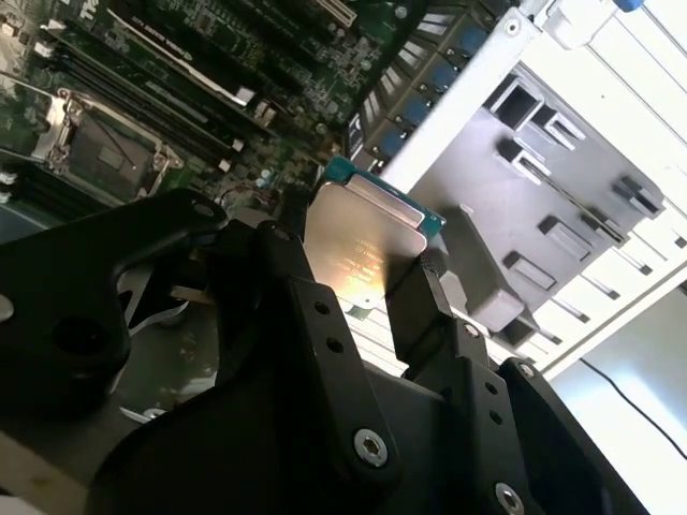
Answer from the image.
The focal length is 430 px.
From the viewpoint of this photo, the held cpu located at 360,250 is 5.7 in away.
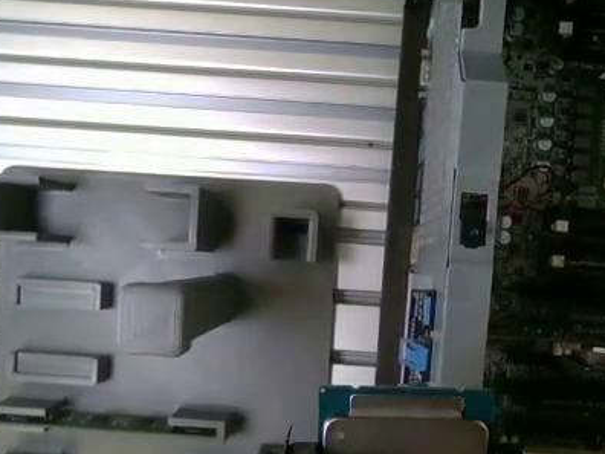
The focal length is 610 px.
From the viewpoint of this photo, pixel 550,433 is 13.8 in away.
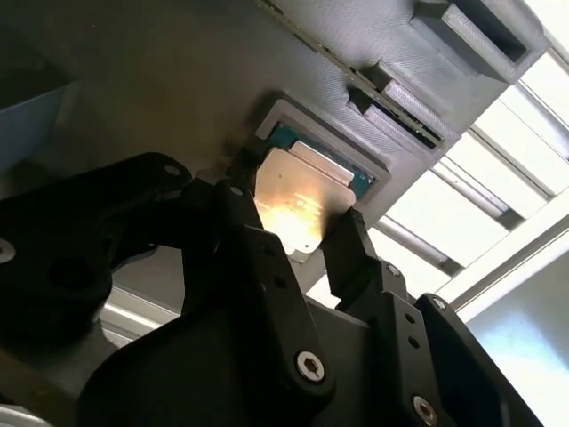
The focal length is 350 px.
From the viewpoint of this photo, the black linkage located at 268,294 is 2.9 in away.
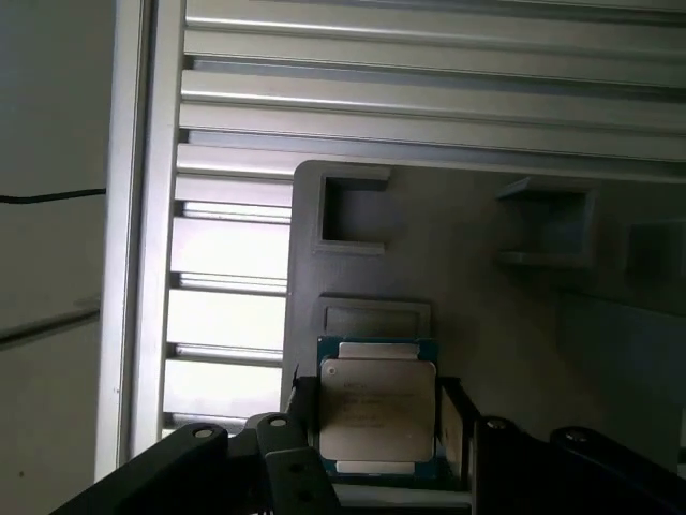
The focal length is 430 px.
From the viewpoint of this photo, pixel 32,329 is 43.0 in away.
